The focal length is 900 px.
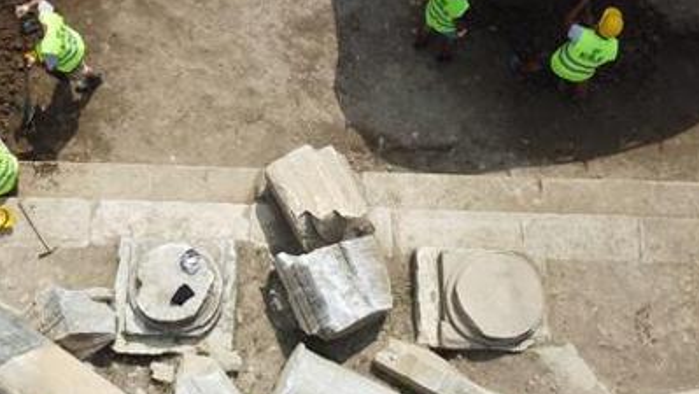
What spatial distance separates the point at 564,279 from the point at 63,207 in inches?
172

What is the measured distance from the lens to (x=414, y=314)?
7.63 meters

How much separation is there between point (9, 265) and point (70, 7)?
315 cm

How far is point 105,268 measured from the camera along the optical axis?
7493 mm

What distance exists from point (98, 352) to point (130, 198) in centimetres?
146

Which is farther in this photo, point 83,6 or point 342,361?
point 83,6

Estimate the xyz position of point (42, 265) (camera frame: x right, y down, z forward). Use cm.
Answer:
(-260, 59, 745)

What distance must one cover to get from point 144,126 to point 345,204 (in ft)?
8.82

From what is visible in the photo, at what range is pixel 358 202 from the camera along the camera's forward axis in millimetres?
7421

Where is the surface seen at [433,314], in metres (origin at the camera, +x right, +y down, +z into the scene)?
(0.68, 0.96, 7.54)

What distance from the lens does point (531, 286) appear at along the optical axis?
753cm

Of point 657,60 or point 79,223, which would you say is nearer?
point 79,223

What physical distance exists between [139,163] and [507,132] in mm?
3751

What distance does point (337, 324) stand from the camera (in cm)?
701

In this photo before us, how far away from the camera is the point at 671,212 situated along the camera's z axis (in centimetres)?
862

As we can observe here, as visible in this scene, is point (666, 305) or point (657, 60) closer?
point (666, 305)

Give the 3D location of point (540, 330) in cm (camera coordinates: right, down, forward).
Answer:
(156, 109, 767)

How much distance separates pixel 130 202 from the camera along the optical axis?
25.4 ft

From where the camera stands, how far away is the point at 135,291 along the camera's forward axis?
7090 millimetres

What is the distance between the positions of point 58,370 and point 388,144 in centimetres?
396

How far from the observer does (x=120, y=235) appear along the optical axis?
7.60 m
